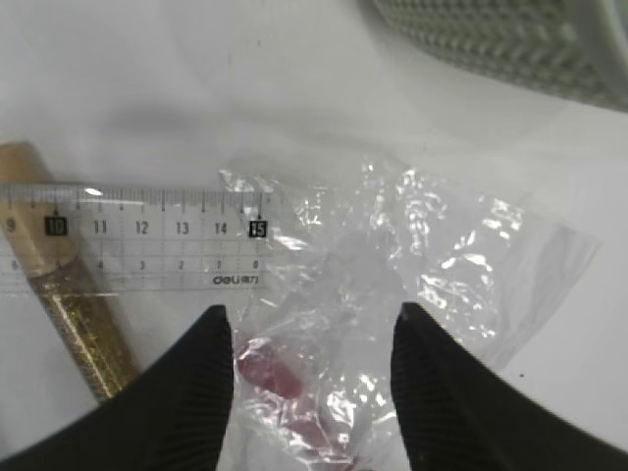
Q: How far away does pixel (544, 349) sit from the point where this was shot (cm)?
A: 22.8 cm
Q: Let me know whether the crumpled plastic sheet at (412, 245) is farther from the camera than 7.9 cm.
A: Yes
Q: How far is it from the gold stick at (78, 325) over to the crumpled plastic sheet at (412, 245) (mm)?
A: 113 mm
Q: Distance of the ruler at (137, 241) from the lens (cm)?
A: 12.6 cm
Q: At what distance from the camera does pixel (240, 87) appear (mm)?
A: 140 mm
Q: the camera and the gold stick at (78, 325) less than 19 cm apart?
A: Yes
